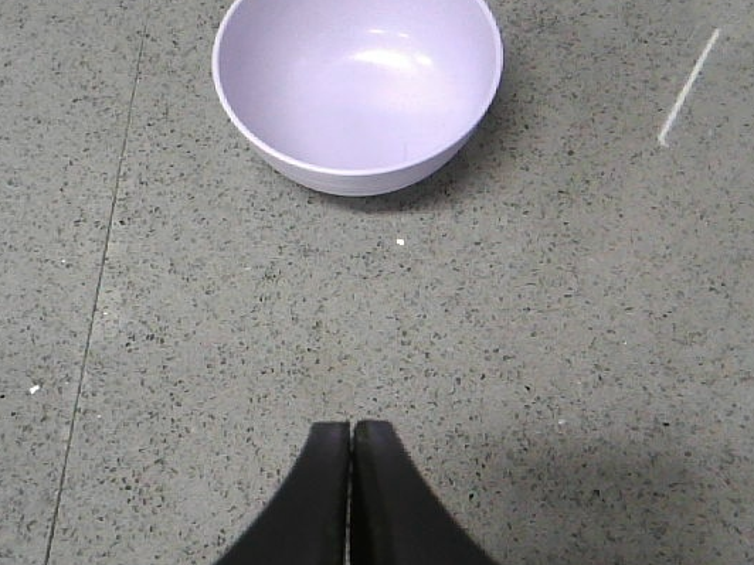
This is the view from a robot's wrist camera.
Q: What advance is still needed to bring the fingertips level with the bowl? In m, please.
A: 0.289 meters
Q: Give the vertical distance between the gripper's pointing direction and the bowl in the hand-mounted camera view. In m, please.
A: up 0.043 meters
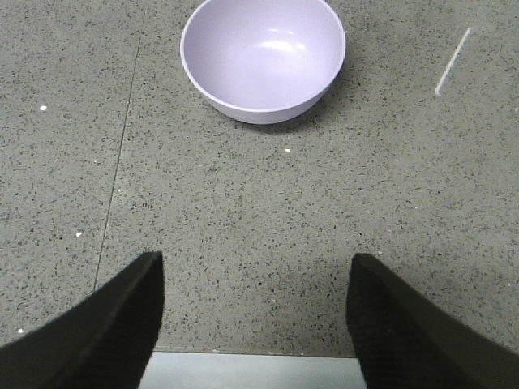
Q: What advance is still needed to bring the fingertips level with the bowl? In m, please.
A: 0.290 meters
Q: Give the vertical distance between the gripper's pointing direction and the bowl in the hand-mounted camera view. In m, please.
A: up 0.043 meters
